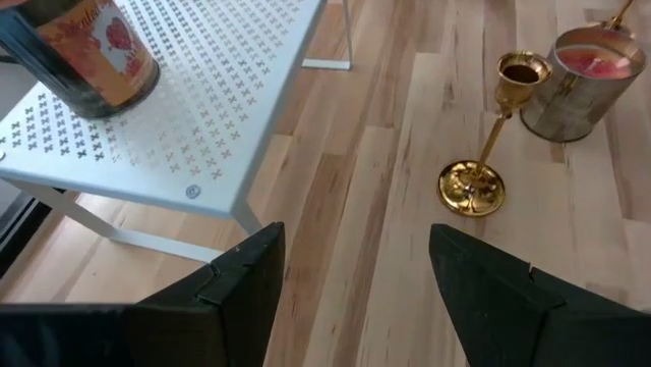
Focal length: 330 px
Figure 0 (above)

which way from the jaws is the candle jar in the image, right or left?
right
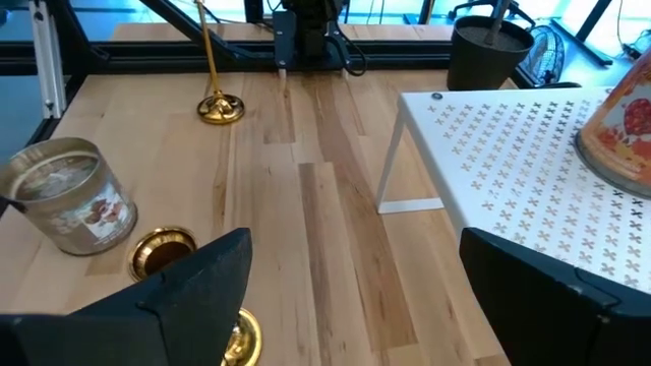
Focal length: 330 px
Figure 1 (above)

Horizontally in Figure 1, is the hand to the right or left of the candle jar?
right
